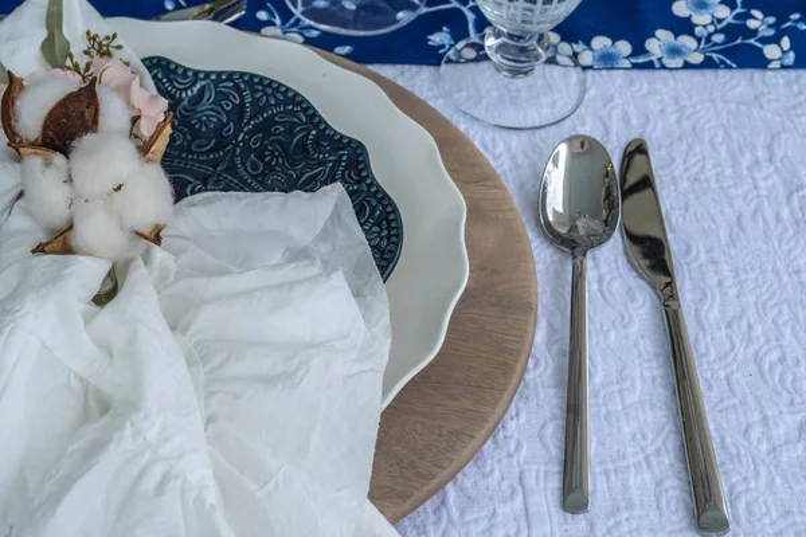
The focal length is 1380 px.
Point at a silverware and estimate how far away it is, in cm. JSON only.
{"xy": [683, 355], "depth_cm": 72.3}
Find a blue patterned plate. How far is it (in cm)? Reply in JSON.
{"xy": [267, 148], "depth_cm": 77.4}
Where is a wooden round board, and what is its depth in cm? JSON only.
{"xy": [470, 340], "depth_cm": 71.1}
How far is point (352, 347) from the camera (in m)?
0.66
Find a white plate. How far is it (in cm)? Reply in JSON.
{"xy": [390, 164], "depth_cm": 76.4}
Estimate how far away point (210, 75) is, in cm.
79.5
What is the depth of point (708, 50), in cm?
88.9
